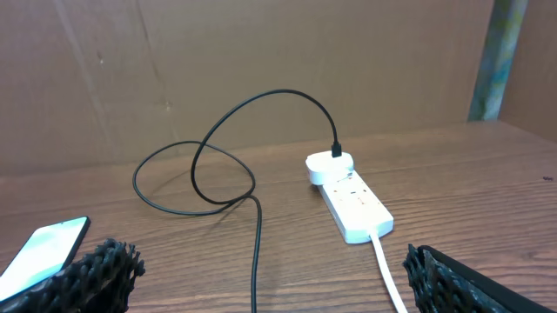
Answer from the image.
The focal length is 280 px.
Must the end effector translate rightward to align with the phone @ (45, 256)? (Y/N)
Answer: N
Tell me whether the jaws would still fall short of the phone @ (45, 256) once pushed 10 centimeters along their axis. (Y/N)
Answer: Y
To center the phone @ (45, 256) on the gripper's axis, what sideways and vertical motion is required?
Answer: left 30.4 centimeters, down 20.2 centimeters
